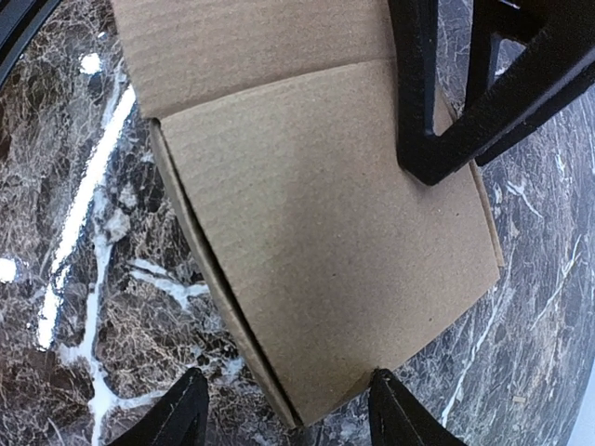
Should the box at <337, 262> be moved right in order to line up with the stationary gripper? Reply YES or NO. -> NO
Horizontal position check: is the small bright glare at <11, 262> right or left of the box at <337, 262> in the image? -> left
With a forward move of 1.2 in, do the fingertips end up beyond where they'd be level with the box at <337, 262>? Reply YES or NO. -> YES
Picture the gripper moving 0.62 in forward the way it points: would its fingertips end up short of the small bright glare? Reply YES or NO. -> YES
